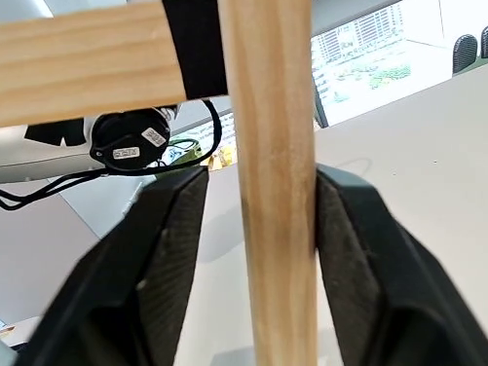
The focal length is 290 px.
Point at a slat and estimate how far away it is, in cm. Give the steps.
Location: (93, 62)
Opposite edges: (51, 19), (66, 118)
Size in the image = √((66 - 51)² + (118 - 19)²) = 100 px
Real size ≈ 3.1 cm
Depth = focal length × real size / size in the image = 290 × 3.1 / 100 = 9.0 cm
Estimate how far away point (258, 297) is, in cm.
9.7
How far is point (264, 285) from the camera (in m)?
0.10
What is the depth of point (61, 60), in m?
0.09
